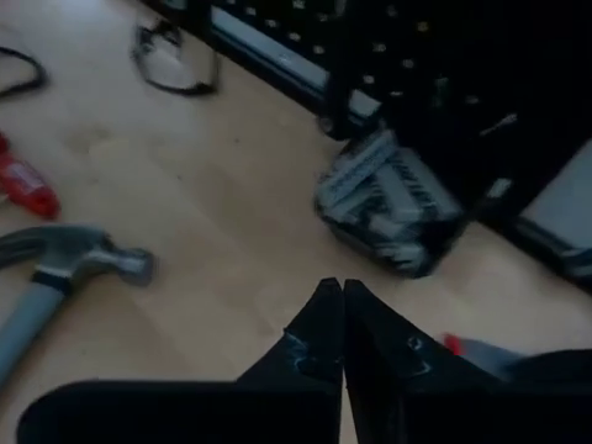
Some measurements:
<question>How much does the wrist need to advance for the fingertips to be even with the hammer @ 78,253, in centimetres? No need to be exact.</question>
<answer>Around 14 cm forward.</answer>
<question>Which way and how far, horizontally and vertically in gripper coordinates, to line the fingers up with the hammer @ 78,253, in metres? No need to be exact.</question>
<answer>It's 0.16 m left and 0.06 m down in the gripper's frame.</answer>
